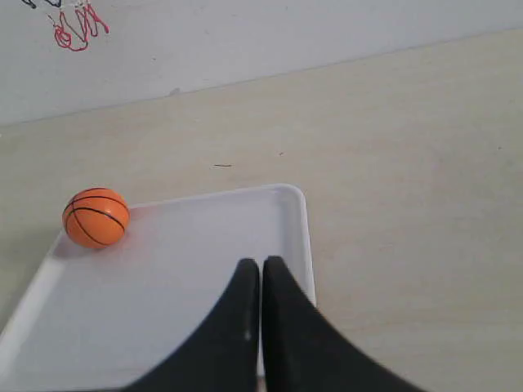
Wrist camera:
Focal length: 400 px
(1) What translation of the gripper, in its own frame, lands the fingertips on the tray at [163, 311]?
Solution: 0.077 m left, 0.146 m down, 0.173 m forward.
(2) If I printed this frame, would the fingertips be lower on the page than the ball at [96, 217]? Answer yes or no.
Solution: Yes.
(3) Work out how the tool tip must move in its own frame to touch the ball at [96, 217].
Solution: 0.147 m left, 0.091 m down, 0.237 m forward.
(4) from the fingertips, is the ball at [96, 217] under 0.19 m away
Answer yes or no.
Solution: No.
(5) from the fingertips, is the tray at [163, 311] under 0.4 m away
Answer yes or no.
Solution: Yes.
